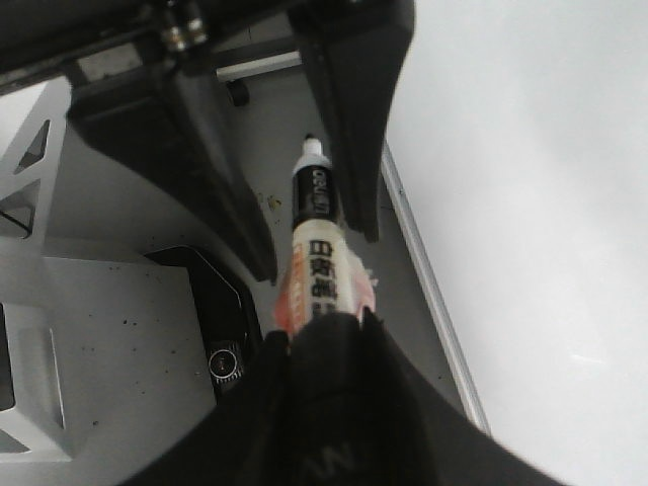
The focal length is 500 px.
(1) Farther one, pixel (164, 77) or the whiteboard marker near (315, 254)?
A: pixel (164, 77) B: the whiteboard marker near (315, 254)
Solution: B
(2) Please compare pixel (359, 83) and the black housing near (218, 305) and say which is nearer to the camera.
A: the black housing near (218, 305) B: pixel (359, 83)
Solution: B
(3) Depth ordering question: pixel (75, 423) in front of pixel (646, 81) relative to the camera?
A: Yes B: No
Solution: B
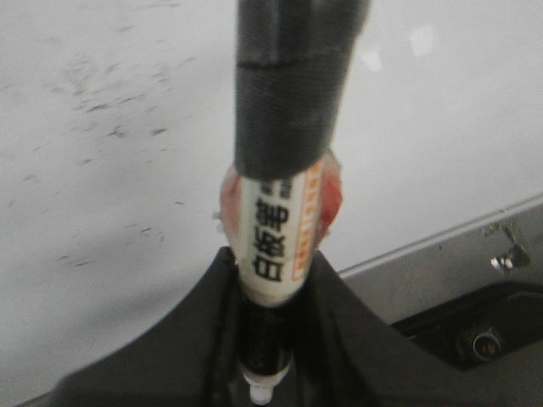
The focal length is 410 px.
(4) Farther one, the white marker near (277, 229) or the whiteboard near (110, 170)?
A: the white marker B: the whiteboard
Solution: B
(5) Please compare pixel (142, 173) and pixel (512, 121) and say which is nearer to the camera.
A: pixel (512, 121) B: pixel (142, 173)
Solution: B
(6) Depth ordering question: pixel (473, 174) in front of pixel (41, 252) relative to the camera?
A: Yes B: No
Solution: B
